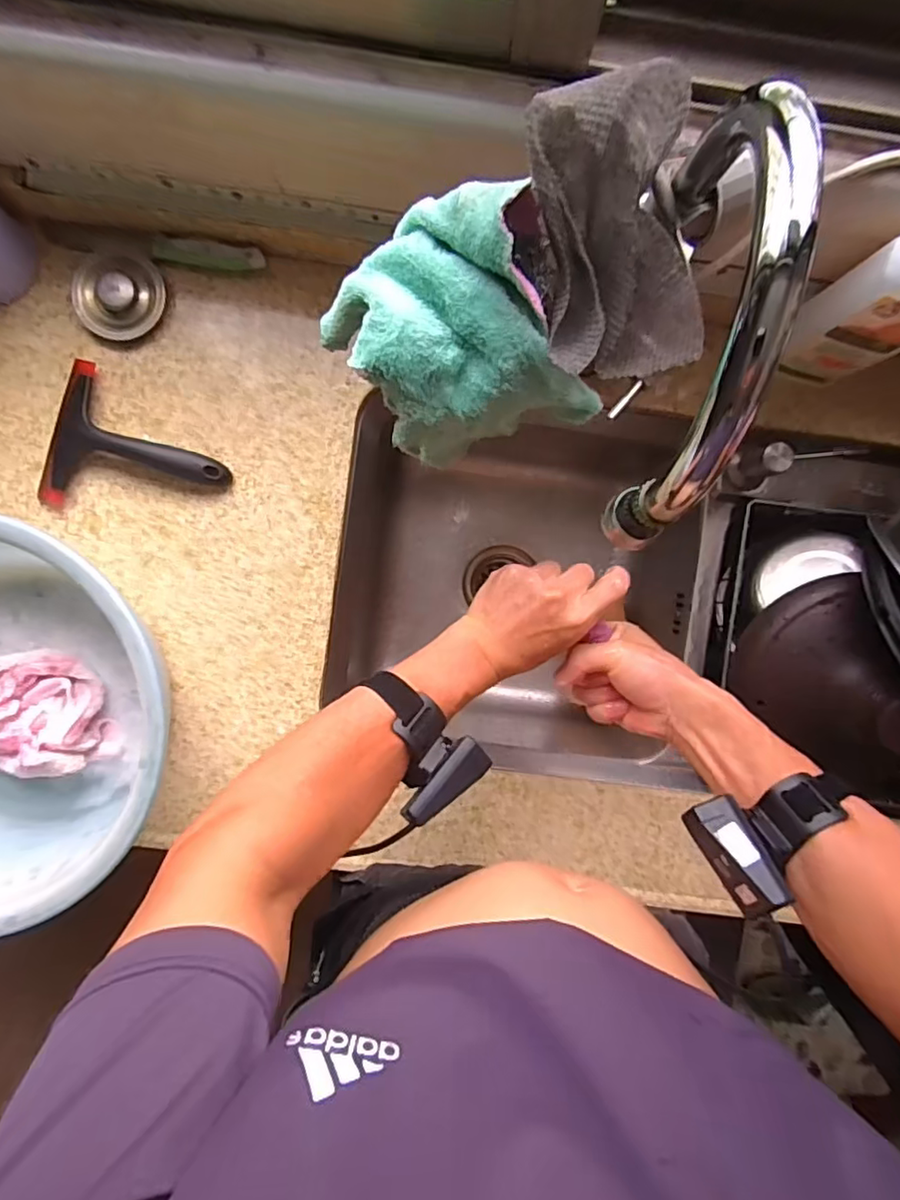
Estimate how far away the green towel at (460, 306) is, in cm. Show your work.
Endpoints: (413, 204), (489, 438)
Real span: about 15.2 cm
Span in the image = sqrt((489 - 413)^2 + (438 - 204)^2) = 246 px
Focal length: about 590 px
Depth = focal length * real span / span in the image = 590 * 15.2 / 246 = 36.5 cm
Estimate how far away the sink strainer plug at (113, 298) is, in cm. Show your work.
Endpoints: (69, 297), (168, 297)
Real span: about 9.2 cm
Span in the image = 168 - 69 = 99 px
Depth = focal length * real span / span in the image = 590 * 9.2 / 99 = 54.8 cm
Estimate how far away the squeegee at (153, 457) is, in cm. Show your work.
Endpoints: (40, 479), (233, 478)
Real span: about 18.1 cm
Span in the image = sqrt((233 - 40)^2 + (479 - 478)^2) = 193 px
Depth = focal length * real span / span in the image = 590 * 18.1 / 193 = 55.3 cm
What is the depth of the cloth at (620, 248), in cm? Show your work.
Endpoints: (622, 66), (638, 379)
Real span: about 16.2 cm
Span in the image = sqrt((638 - 622)^2 + (379 - 66)^2) = 313 px
Depth = focal length * real span / span in the image = 590 * 16.2 / 313 = 30.5 cm
